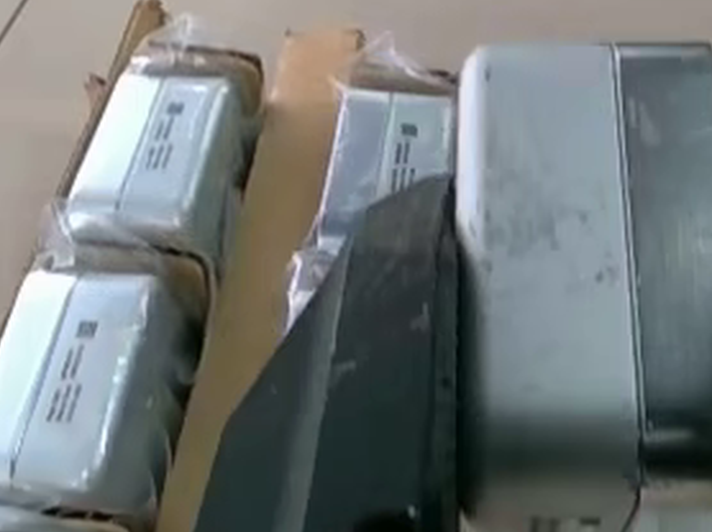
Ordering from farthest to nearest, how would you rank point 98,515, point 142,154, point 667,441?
point 142,154
point 98,515
point 667,441

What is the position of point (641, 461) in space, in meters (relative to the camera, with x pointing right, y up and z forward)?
(0.021, -0.014, 0.075)

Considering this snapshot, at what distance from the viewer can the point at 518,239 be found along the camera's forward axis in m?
0.08

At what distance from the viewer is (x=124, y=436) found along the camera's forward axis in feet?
0.55

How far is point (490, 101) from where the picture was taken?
3.26 inches

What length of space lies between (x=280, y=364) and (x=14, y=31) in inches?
9.49

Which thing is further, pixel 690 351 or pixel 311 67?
pixel 311 67

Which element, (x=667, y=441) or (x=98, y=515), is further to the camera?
(x=98, y=515)

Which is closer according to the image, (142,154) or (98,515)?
(98,515)

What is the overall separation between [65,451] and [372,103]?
0.09 metres

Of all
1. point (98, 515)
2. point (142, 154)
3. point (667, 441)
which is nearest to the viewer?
point (667, 441)

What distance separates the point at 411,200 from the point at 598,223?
17 mm

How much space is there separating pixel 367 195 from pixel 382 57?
0.124ft

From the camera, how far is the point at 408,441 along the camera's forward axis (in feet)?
0.21

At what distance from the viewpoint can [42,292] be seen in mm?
183

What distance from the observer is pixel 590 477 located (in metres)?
0.08

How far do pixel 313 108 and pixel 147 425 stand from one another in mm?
78

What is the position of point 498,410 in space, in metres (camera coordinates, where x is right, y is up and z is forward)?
(0.011, -0.011, 0.075)

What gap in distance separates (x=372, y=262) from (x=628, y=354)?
0.068 ft

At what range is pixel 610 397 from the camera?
75 millimetres

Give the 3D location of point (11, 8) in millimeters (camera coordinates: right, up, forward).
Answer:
(-96, 73, 289)

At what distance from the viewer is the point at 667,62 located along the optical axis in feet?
0.27

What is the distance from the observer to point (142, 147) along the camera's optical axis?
0.20 meters
